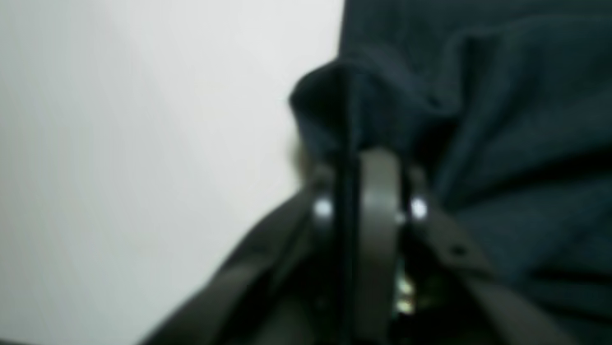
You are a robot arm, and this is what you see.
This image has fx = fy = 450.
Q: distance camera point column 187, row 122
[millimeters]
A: 178mm from the camera.
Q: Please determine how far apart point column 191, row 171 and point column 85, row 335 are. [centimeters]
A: I get 8.9cm.
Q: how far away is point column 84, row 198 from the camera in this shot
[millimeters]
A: Close to 196mm.
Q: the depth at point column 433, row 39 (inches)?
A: About 5.5in from the camera.
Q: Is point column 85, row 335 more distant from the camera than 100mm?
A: yep
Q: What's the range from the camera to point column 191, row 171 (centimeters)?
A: Looks like 17.8cm.
